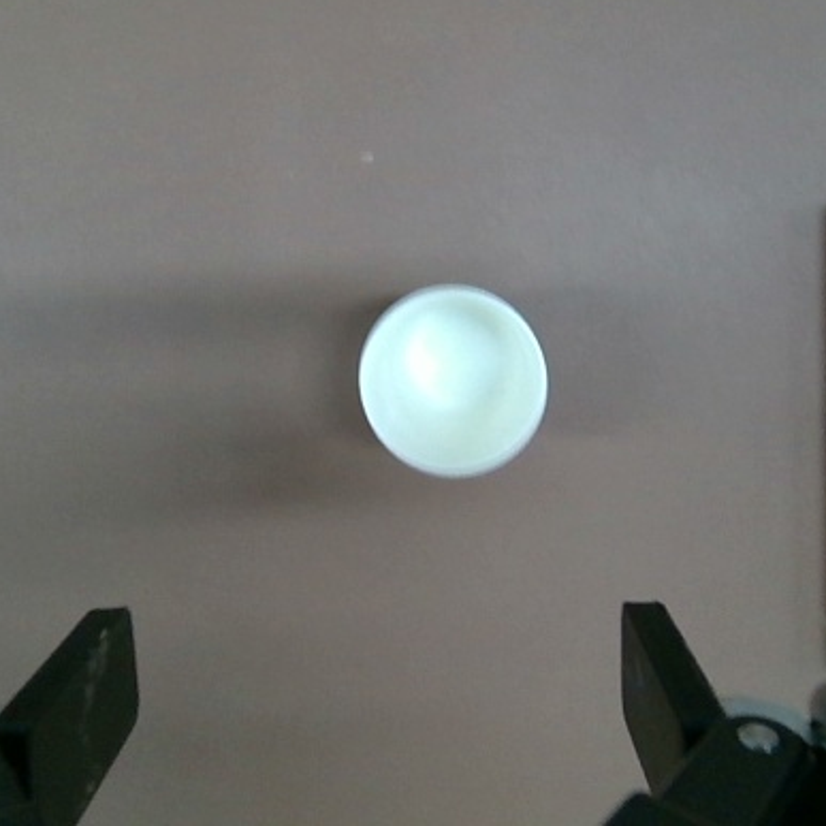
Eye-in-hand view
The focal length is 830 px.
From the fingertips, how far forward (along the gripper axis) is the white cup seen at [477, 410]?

That'd be 8 inches.

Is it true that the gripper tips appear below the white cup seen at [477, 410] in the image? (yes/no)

Yes.

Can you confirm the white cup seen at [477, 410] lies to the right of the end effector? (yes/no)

yes

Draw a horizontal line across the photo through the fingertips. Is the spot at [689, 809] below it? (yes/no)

Yes.

